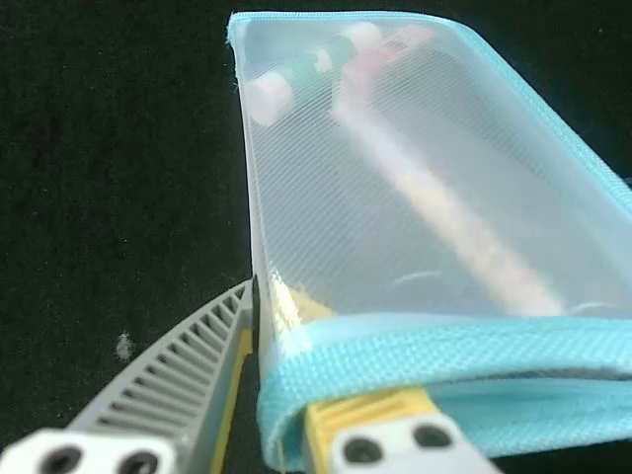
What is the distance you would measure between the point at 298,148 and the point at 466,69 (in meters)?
0.101

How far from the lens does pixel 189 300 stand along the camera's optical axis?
8.77 inches

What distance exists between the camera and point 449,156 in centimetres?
22.0

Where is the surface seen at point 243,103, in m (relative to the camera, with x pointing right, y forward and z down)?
(-0.031, 0.227, -0.065)

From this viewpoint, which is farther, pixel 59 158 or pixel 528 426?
pixel 59 158

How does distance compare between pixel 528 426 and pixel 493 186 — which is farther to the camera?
pixel 493 186

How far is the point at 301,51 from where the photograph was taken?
23.3cm

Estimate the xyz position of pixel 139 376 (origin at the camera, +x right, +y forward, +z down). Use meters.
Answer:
(-0.034, 0.092, 0.030)

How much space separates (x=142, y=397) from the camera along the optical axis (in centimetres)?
8.7

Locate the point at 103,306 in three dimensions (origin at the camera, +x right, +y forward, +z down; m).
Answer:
(-0.099, 0.222, 0.037)

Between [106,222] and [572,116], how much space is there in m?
0.255

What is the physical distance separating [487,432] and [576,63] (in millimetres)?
231

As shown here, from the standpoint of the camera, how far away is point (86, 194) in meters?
0.232

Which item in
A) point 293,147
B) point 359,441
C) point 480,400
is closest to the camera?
point 359,441

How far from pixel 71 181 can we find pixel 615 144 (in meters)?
0.291

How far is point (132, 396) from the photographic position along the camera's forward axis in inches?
3.42

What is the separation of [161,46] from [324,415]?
230mm

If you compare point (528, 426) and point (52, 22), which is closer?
point (528, 426)

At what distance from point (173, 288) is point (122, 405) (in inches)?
5.67

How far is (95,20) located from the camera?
0.819ft

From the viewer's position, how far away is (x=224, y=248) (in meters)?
0.229

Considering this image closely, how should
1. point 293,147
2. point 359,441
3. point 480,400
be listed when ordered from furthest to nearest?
point 293,147, point 480,400, point 359,441

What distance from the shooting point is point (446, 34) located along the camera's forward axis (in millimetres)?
249
